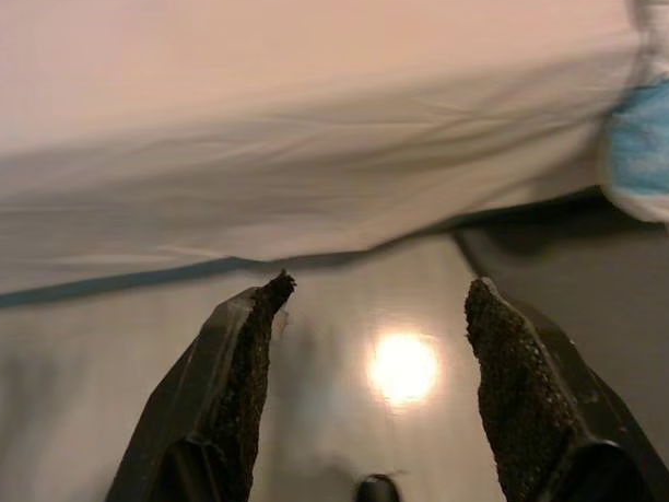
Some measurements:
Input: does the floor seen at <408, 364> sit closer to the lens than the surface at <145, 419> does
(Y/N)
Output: N
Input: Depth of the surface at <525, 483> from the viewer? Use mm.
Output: 76 mm
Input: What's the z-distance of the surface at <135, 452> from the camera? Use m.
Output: 0.062 m
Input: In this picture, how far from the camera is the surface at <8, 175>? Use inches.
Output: 12.6 in
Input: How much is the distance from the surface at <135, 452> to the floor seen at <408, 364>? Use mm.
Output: 630 mm
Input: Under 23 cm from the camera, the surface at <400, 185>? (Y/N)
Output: N
